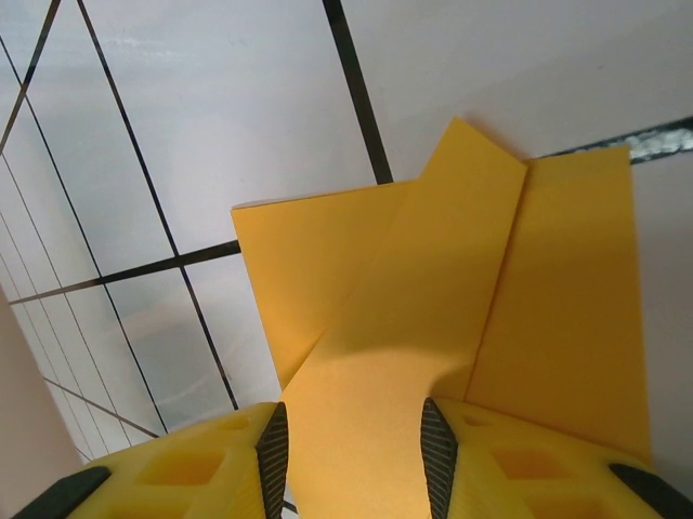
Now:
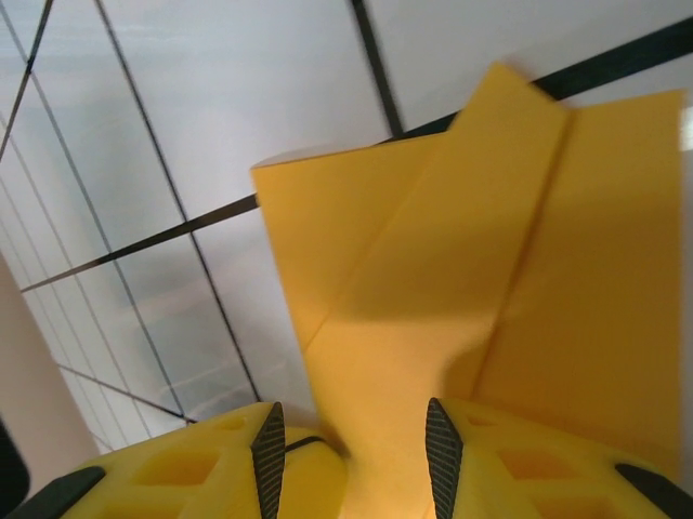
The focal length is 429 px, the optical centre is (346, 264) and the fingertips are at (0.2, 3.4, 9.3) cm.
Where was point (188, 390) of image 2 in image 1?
[171, 409]
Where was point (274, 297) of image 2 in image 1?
[259, 331]
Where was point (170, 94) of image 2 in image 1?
[158, 110]
